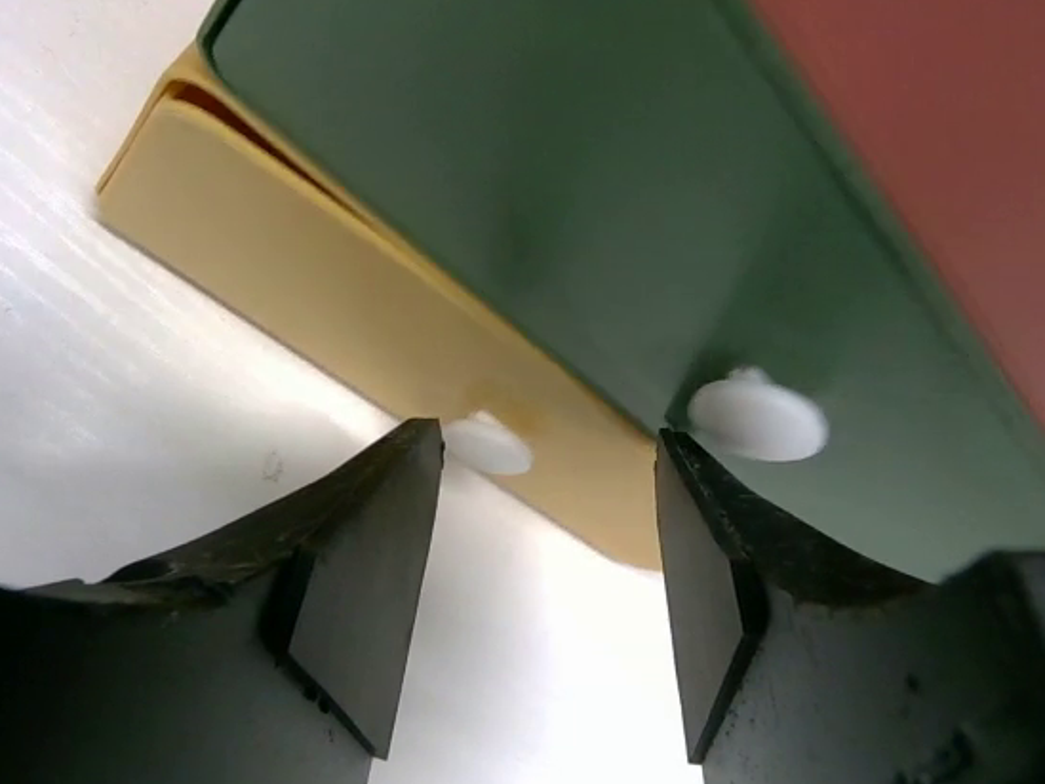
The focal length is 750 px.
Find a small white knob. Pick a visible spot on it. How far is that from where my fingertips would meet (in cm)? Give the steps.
Where the fingertips would meet: at (542, 444), depth ≈ 14.9 cm
Small white knob: at (756, 419), depth ≈ 13.1 cm
Forward = object depth − fingertip depth = 13.1 − 14.9 = -1.8 cm
Right of the fingertips ≈ 3.8 cm
Down from the fingertips ≈ -0.6 cm
Total distance = √(forward² + right² + down²) = √((-1.8)² + 3.8² + (-0.6)²) = 4.2 cm
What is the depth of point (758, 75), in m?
0.082
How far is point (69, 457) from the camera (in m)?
0.154
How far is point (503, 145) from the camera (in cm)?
10.4
